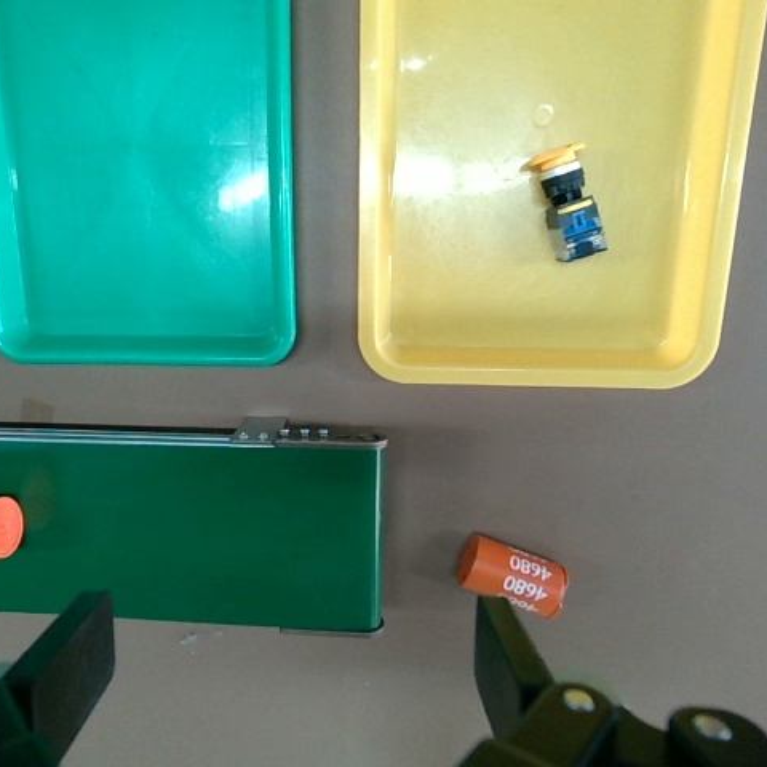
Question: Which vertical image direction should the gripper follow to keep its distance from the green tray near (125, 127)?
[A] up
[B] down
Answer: B

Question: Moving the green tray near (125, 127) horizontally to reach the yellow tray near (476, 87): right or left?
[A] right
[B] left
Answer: A

